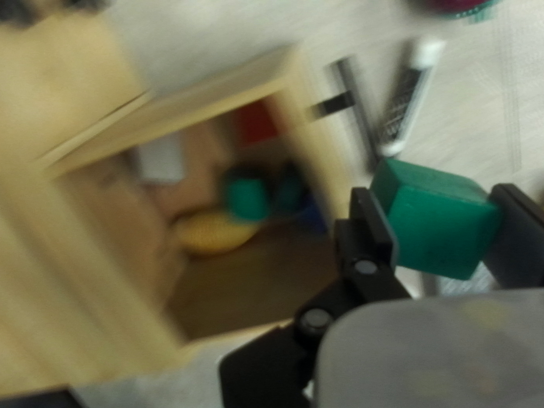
How distant is the green block at (441, 220) from point (15, 70)? Round it.
=> 9 inches
How far off is the green block at (441, 220) from whoever took this picture? Round it.
=> 6 inches
Distance between point (330, 270) and point (370, 148) please
Round it.
=> 4 inches
What's the z-distance of point (370, 148) from the camera? Round it.
=> 11 inches
Give me the range from the camera to point (330, 270). Round it.
=> 12 inches
quick check: point (15, 70) or point (161, 241) closer to cam?
=> point (15, 70)
